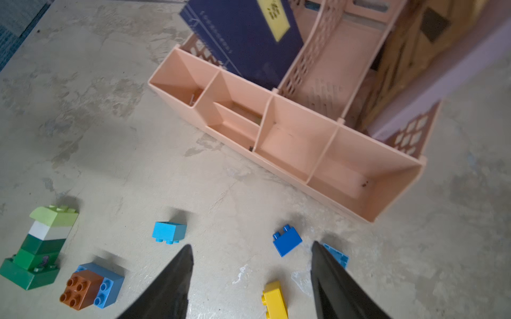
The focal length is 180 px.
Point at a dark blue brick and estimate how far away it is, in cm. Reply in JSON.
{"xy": [286, 241], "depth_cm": 22.0}
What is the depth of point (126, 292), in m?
0.257
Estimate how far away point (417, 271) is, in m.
0.221
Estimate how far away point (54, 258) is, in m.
0.282
